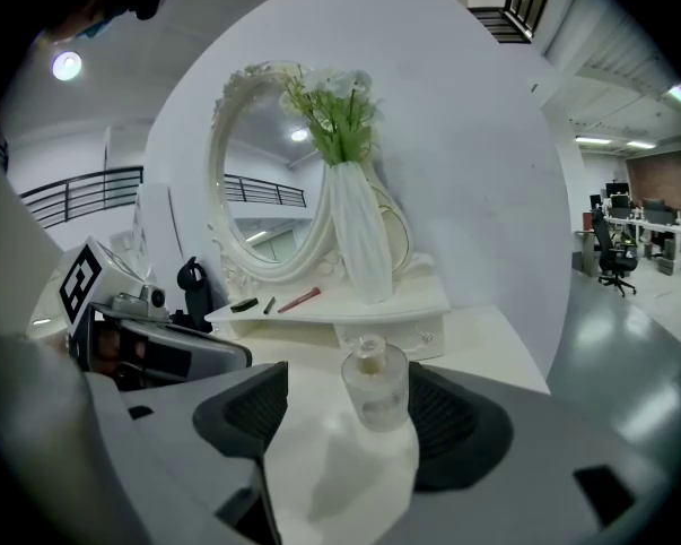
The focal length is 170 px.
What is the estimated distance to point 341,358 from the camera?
28.1cm

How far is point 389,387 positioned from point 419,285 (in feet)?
0.620

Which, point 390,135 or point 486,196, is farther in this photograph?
point 390,135

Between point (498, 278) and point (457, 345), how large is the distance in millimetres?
171

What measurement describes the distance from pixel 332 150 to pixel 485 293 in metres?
0.379

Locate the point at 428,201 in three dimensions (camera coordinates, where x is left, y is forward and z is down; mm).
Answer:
(-171, 298, -139)

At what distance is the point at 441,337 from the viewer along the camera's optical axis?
8.14 inches

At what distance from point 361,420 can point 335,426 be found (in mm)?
37

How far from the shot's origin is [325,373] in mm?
255

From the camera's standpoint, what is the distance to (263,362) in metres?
0.329

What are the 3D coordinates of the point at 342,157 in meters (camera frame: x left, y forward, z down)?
(-0.002, 0.215, -0.161)

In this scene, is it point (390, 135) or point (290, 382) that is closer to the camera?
point (290, 382)

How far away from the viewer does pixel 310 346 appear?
34.7 centimetres

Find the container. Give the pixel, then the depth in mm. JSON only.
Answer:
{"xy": [376, 383], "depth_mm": 130}

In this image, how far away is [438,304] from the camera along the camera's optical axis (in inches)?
7.65

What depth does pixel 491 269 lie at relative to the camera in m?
0.268

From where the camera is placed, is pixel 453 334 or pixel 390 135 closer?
pixel 453 334

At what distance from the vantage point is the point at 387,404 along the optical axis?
12.8 cm
